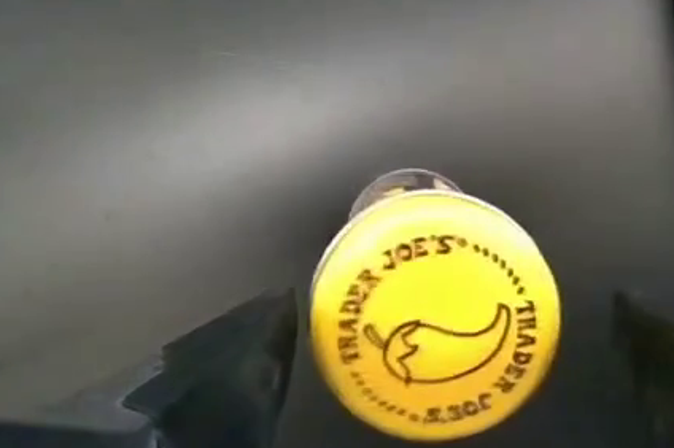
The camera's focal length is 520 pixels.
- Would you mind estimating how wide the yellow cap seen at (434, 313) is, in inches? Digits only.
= 1.8
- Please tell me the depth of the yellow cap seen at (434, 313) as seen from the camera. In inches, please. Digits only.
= 3.6
